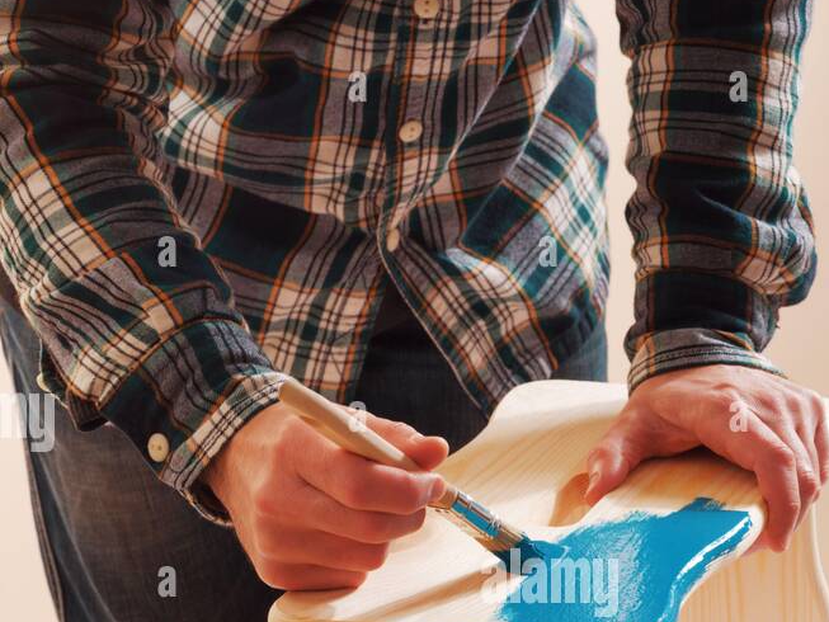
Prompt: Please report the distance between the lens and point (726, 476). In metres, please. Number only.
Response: 1.604

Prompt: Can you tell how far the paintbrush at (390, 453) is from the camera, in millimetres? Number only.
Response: 1443

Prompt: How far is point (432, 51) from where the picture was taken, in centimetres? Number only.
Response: 180.5

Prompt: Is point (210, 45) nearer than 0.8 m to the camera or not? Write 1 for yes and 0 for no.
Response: 0

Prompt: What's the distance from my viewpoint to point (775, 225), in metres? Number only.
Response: 1.765

